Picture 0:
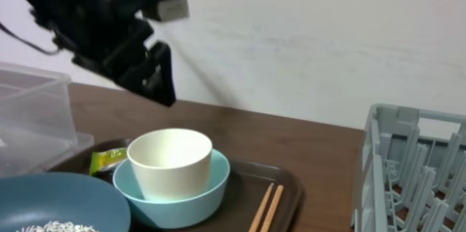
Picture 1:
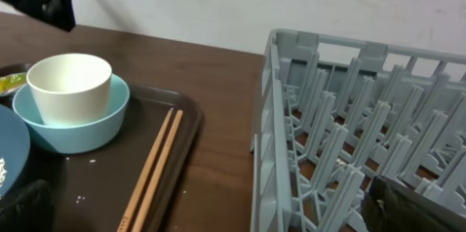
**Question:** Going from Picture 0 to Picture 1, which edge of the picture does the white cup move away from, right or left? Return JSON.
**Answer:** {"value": "right"}

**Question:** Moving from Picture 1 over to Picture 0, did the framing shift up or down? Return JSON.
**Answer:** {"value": "up"}

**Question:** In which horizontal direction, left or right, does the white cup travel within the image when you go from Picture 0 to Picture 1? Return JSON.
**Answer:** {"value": "left"}

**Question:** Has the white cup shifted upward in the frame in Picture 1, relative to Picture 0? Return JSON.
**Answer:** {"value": "yes"}

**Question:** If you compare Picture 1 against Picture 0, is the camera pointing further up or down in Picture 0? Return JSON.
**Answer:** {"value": "up"}

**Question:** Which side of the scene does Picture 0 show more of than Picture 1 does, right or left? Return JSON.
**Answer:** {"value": "left"}

